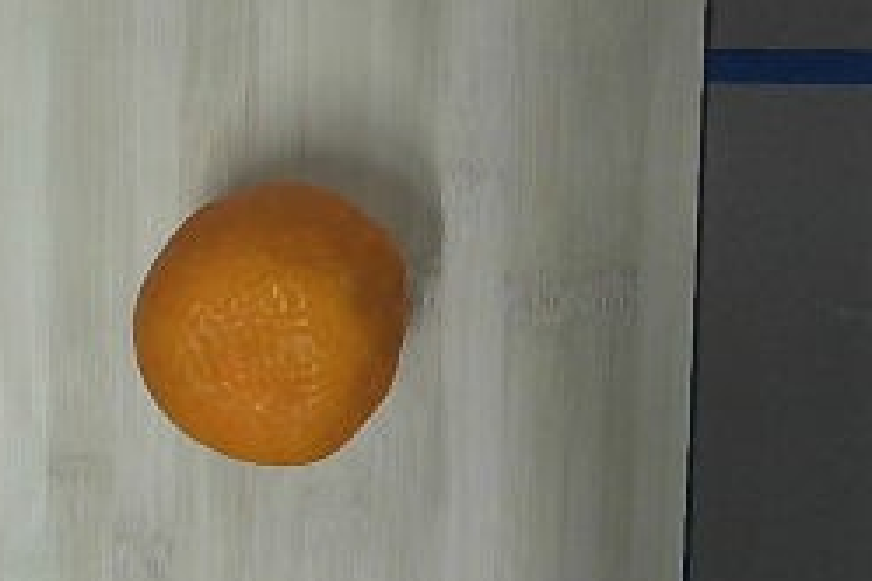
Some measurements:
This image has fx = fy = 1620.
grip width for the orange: 2.7 inches
